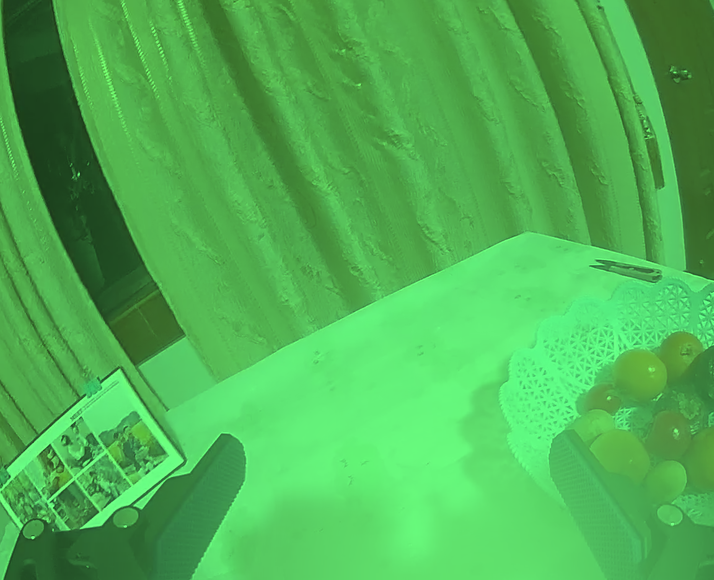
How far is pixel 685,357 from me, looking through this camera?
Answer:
I'd say 0.18 meters.
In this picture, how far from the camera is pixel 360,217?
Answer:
Roughly 0.76 meters from the viewpoint.
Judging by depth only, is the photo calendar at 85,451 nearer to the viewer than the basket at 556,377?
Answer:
no
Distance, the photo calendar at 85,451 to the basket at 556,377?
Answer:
Looks like 0.51 meters.
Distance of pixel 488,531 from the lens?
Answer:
It's roughly 0.19 meters from the lens.
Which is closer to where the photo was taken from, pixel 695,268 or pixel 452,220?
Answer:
The nearer one is pixel 452,220.
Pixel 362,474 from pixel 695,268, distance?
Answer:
Roughly 1.71 meters.
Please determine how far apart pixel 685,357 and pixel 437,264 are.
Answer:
The distance is about 0.56 meters.
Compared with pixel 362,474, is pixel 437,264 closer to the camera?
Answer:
no
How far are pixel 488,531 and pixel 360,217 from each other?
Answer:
Looks like 0.65 meters.
